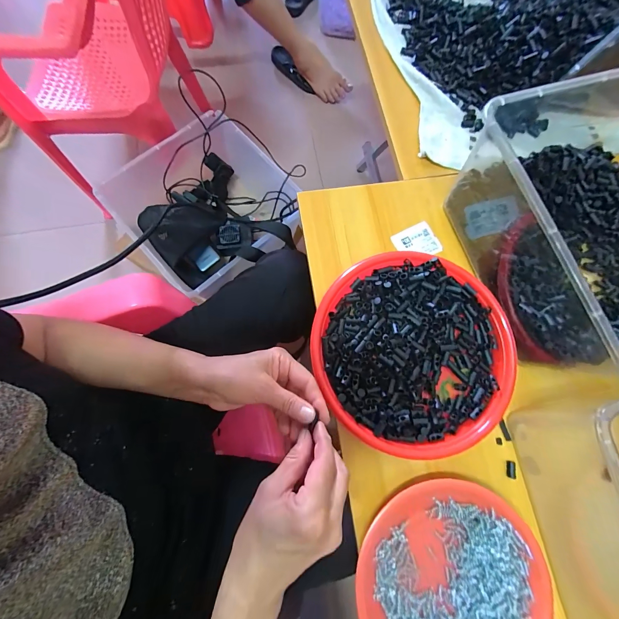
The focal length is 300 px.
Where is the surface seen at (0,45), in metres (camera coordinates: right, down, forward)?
(-0.504, -0.430, 0.492)

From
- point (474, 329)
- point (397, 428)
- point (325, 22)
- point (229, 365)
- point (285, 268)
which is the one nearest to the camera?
point (229, 365)

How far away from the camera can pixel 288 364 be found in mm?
316

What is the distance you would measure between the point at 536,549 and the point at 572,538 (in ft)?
0.27

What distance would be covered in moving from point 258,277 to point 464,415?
12.83 inches

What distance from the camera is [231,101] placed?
101.6 cm

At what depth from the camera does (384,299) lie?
379mm

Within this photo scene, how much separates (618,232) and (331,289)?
402mm

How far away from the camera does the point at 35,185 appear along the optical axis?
3.707 ft

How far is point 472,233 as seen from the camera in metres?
0.43

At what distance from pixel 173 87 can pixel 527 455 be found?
1.35 m

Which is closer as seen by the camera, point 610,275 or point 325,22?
point 610,275

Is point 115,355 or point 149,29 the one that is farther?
point 149,29

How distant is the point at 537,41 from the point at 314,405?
23.49 inches

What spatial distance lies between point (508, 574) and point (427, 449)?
0.459ft

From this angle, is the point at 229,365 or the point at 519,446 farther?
the point at 519,446

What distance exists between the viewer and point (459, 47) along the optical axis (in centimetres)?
47.9

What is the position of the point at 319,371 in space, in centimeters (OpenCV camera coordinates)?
(1.1, 7.2, 35.4)

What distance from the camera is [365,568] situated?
12.24 inches

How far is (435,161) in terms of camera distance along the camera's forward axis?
0.45m

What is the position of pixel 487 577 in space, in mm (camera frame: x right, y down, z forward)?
(185, 278, 313)

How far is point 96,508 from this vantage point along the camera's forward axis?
24.5cm

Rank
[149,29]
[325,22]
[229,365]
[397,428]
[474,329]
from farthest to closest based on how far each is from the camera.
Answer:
[325,22] > [149,29] > [474,329] > [397,428] > [229,365]
